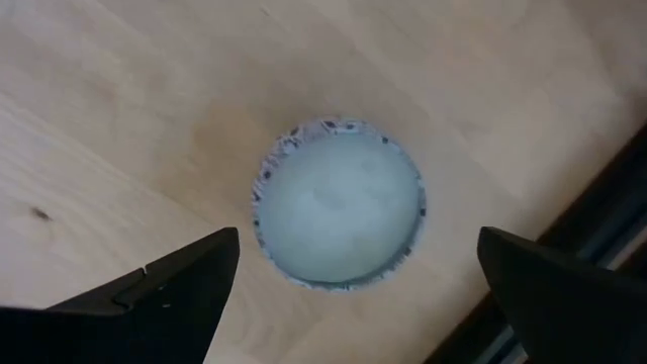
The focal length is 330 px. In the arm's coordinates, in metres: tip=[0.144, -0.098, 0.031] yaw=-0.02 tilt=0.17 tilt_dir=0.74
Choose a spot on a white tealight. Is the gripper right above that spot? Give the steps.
White tealight: pixel (338, 208)
Going straight down, the gripper lands at: (352, 231)
Offset right in the picture: about -0.005 m
Offset up in the picture: about 0.008 m
Picture right, in the arm's axes = (cos(yaw), sin(yaw)) = (cos(-0.02), sin(-0.02)) = (1.000, -0.020)
Picture up, in the arm's axes = (-sin(yaw), cos(yaw)) = (0.020, 1.000)
Move = offset right * picture right + offset up * picture up = -0.005 * (1.000, -0.020) + 0.008 * (0.020, 1.000) = (-0.005, 0.008) m
New position = tip + move = (0.144, -0.098) + (-0.005, 0.008) = (0.139, -0.090) m
Distance to move = sqrt((-0.005)^2 + 0.008^2) = 0.009 m
Lined up (within 0.02 m)? 0.009 < 0.02, so yes
